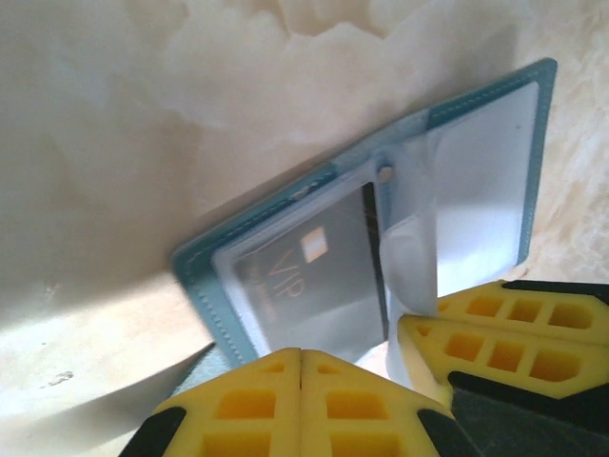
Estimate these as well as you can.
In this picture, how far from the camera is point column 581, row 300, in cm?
10.8 cm
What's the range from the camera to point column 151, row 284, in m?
0.104 m
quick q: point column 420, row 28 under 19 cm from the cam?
Yes
